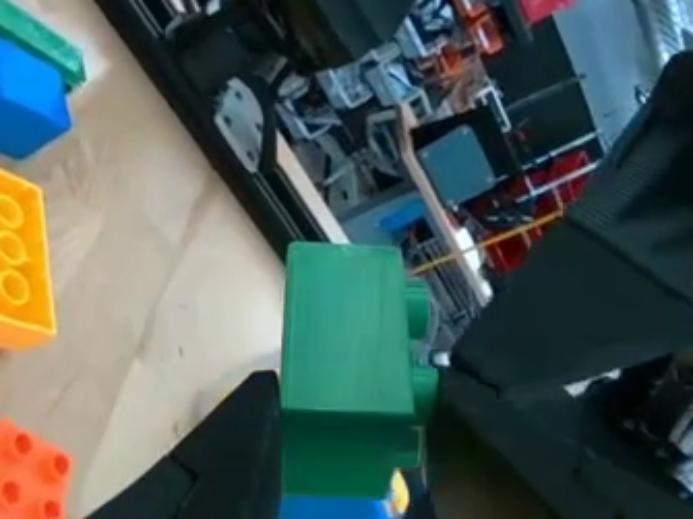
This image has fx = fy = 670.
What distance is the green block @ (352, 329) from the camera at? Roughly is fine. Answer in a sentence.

The estimated depth of the green block @ (352, 329) from the camera is 11 cm.

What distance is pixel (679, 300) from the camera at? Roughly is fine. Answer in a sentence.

The estimated depth of pixel (679, 300) from the camera is 12 cm.

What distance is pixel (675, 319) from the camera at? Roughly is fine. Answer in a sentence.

The estimated depth of pixel (675, 319) from the camera is 11 cm.

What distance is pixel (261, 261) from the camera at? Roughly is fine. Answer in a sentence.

The estimated depth of pixel (261, 261) from the camera is 49 cm.

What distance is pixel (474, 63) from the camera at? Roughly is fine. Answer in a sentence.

The estimated depth of pixel (474, 63) from the camera is 212 cm.

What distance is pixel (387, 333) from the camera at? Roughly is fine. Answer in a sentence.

The estimated depth of pixel (387, 333) from the camera is 11 cm.

